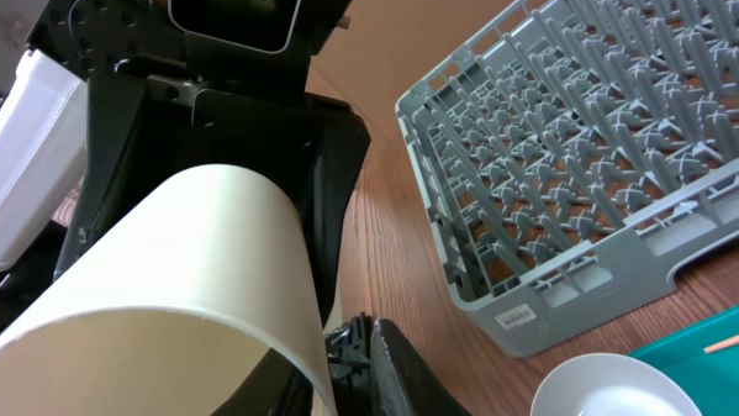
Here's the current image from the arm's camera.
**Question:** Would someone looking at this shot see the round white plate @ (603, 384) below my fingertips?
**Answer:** Yes.

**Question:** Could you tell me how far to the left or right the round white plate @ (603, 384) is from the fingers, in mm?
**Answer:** Looks like 222 mm right.

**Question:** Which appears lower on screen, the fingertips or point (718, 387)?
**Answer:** In the picture, point (718, 387) appears lower than the fingertips.

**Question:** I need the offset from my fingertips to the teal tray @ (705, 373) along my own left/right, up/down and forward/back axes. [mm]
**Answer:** 284 mm right, 187 mm down and 154 mm forward in the gripper frame.

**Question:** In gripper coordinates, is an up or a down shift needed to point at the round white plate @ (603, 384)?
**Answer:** In the gripper's own frame, the vertical direction toward the round white plate @ (603, 384) is down.

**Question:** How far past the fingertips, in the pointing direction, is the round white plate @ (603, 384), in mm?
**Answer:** 168 mm in the pointing direction.

